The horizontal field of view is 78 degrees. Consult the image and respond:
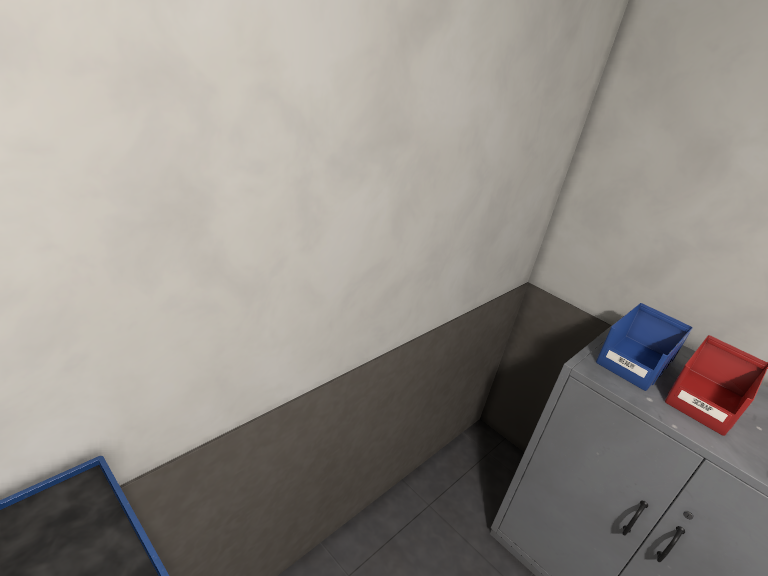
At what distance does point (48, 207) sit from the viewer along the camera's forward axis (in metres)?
0.581

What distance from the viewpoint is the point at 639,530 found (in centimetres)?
128.0

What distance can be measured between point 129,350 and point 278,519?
79.4 cm

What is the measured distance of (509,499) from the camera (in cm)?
158.8

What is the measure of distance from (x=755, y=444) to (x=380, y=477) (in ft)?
3.626

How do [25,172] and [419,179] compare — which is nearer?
[25,172]

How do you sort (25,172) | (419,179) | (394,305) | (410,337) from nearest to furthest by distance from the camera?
(25,172) < (419,179) < (394,305) < (410,337)

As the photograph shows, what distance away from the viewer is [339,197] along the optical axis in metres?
0.921

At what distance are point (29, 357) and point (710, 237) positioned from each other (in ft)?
5.364

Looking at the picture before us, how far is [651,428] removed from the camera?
1184mm

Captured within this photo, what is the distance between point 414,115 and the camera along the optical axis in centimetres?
96.3

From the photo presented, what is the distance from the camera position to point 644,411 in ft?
3.895

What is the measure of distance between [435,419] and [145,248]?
4.480 ft

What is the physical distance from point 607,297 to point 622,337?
227mm

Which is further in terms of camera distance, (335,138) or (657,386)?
(657,386)

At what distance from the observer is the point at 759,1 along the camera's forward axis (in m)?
1.180

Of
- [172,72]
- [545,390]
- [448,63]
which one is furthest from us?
[545,390]

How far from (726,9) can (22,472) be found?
1.826 m

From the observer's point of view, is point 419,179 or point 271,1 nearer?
point 271,1

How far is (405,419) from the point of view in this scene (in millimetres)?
1612

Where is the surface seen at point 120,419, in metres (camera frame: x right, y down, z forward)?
(-0.446, 0.222, 0.800)

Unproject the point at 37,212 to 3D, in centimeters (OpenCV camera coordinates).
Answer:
(-42.1, -9.2, 57.5)

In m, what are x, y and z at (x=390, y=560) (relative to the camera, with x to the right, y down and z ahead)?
(0.022, 0.907, 1.574)
